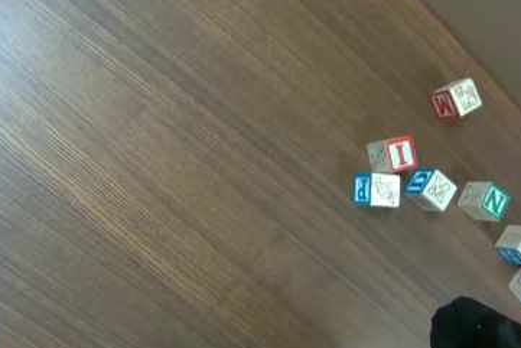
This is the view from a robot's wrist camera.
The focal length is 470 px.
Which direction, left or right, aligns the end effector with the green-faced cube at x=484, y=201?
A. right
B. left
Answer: A
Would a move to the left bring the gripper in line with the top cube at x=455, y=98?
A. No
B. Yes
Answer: A
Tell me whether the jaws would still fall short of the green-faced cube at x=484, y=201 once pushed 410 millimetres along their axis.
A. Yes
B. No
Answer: B
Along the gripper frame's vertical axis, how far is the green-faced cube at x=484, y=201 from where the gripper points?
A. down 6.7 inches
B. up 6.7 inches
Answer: A
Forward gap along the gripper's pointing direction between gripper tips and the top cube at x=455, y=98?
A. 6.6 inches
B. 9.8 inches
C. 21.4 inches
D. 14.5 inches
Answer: D
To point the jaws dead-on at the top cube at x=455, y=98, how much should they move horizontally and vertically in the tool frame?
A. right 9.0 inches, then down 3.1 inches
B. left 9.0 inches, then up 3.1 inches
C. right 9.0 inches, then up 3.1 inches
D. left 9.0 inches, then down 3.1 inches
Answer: A
